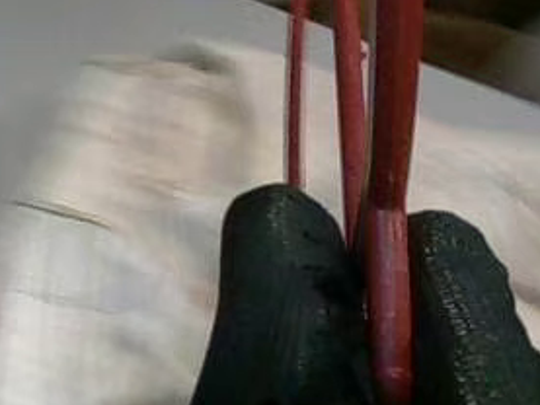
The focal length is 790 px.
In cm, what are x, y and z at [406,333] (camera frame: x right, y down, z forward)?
(1.2, 1.2, 7.1)

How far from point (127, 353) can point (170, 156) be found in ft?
0.531

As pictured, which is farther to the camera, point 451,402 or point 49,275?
point 49,275

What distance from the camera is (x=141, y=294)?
300 millimetres

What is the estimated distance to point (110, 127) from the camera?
41.0 centimetres

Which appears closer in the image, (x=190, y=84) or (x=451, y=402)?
(x=451, y=402)

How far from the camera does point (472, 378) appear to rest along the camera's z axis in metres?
0.065

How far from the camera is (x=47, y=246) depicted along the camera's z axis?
12.48 inches

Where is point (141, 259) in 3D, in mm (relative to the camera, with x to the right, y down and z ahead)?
(-51, 23, 320)

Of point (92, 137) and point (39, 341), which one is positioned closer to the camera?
point (39, 341)

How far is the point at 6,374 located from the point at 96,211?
9.7cm

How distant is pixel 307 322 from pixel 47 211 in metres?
0.283

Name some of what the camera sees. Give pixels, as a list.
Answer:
- hanger (392, 4)

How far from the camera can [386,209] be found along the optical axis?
0.077 meters

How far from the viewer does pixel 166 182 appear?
1.298 ft

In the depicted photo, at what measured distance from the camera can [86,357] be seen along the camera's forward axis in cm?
27.2

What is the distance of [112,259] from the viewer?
12.47 inches
